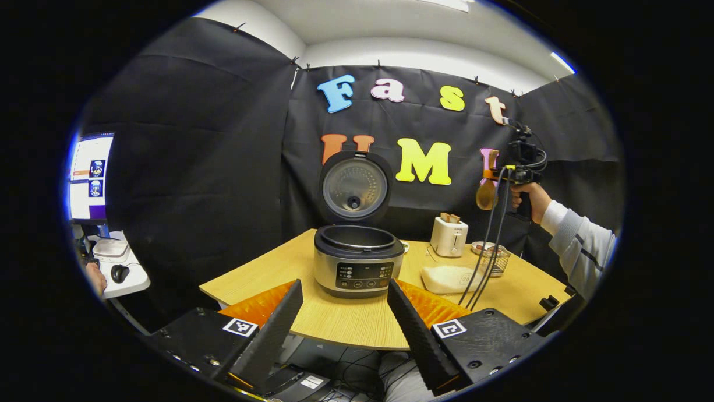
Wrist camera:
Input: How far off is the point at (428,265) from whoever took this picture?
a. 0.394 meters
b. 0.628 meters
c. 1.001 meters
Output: b.
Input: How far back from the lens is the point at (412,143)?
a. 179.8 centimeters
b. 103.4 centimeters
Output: b.
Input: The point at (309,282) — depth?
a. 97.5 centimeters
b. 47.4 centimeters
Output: b.
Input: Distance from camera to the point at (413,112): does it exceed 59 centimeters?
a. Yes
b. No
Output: a.
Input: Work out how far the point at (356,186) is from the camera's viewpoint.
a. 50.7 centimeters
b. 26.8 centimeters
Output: a.
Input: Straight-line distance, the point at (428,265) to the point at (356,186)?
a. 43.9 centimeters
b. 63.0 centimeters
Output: a.
